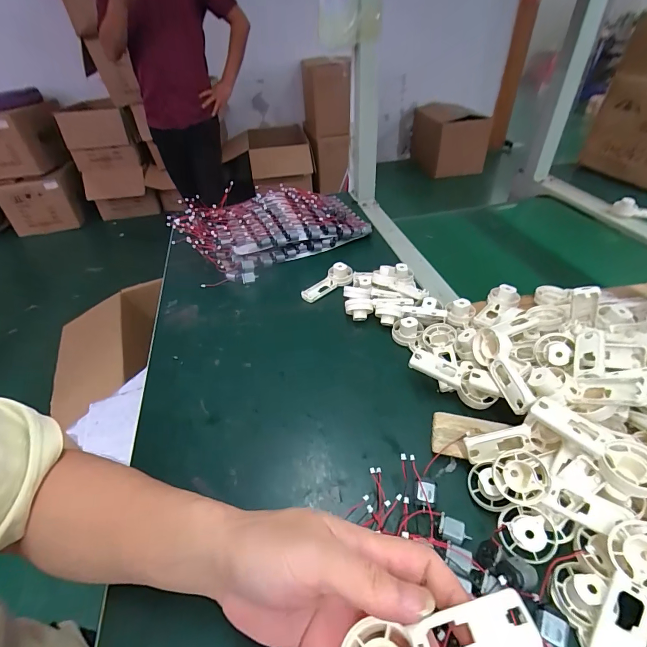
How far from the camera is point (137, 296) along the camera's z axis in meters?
1.188

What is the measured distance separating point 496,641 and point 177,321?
495 mm

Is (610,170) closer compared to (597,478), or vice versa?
(597,478)

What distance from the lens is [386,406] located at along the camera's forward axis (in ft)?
1.312

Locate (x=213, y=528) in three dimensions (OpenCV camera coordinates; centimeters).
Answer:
(-6.3, 11.8, 21.1)

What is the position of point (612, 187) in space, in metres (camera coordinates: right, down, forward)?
(0.681, -0.321, 0.866)

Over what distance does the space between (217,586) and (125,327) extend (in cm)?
118.0

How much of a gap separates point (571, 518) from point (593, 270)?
69.9 centimetres

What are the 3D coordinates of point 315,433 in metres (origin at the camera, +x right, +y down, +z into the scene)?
(-0.008, 0.116, 0.387)

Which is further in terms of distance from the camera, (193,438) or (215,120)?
(215,120)

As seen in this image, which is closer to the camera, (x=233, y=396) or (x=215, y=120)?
(x=233, y=396)

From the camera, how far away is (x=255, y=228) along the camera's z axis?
633mm

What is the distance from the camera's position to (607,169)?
0.869 metres

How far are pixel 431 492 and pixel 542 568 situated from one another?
89 mm

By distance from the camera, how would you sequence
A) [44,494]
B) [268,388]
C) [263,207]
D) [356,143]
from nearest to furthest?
[44,494]
[268,388]
[263,207]
[356,143]

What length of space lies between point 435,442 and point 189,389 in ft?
0.926

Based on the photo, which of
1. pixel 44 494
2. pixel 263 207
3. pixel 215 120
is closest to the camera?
pixel 44 494

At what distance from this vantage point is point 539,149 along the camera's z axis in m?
0.850

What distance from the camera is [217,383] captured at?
0.437 meters

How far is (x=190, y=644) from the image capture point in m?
0.256

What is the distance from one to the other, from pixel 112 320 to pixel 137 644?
112.2cm

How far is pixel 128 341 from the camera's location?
1229mm

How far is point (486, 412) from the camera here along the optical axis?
374 mm
